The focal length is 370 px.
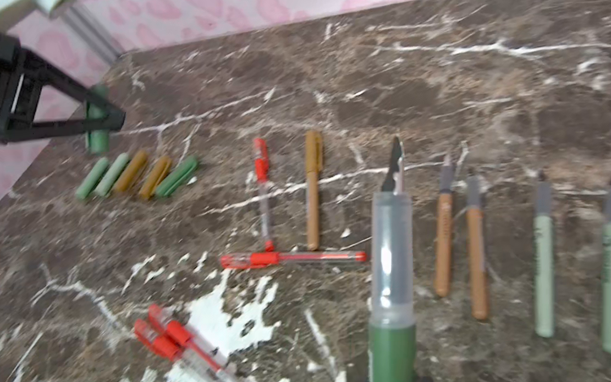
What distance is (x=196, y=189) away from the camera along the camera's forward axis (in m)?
0.482

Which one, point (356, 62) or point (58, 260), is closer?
point (356, 62)

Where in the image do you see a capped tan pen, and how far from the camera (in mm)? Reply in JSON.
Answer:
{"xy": [312, 190], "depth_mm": 379}

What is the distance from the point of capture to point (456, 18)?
43.3 cm

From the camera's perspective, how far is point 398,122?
38.6 cm

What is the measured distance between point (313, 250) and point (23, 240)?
434mm

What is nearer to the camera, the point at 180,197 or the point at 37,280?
the point at 180,197

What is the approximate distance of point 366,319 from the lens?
0.296 meters

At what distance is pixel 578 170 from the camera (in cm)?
26.6

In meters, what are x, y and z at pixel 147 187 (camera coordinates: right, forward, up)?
(-0.185, 0.509, 0.006)

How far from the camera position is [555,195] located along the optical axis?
26.6 centimetres

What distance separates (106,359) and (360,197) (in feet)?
0.895

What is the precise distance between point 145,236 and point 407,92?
336 millimetres

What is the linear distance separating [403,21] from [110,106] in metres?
0.352

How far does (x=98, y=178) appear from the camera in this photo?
1.929ft

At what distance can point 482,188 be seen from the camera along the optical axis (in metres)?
0.301

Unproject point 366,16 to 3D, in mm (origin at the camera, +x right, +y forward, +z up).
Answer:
(91, 524, 240)

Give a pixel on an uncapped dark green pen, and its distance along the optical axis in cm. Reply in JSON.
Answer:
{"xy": [391, 344], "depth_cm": 8.6}

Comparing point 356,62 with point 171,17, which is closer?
point 356,62
